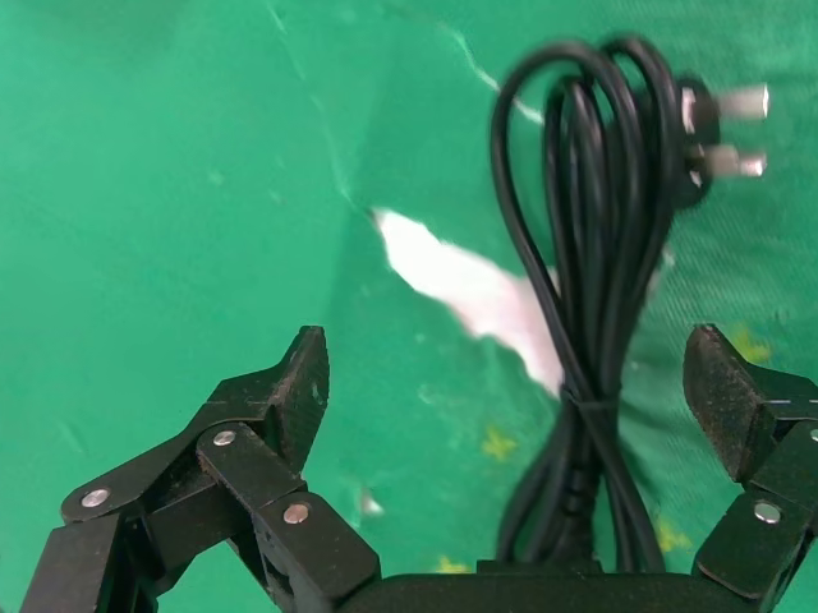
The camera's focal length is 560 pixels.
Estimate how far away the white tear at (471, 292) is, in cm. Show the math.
Real span ≈ 2.5 cm
Endpoints: (455, 316), (493, 263)
Span in the image = √((493 − 455)² + (316 − 263)²) = 65 px
Depth = focal length × real span / span in the image = 560 × 2.5 / 65 = 21.5 cm
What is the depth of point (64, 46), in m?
0.263
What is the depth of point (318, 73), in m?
0.213
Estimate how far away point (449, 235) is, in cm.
20.5
